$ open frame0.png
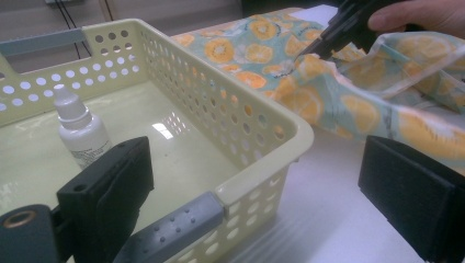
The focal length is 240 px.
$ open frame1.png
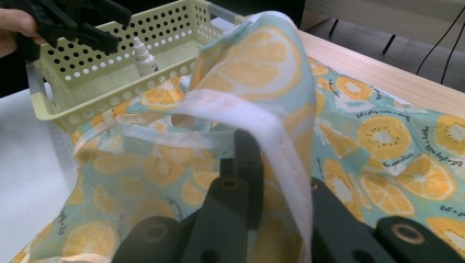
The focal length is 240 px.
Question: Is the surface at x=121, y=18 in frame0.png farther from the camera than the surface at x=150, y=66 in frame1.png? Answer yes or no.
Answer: yes

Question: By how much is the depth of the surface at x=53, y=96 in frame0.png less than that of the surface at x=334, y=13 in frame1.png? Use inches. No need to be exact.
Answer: 44

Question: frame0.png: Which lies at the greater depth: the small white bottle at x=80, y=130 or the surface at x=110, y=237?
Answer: small white bottle at x=80, y=130

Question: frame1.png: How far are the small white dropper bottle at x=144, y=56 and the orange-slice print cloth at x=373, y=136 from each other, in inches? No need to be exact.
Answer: 13

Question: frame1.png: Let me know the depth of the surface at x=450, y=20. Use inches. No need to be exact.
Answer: 41

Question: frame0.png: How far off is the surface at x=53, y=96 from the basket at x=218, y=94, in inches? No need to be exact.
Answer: 9

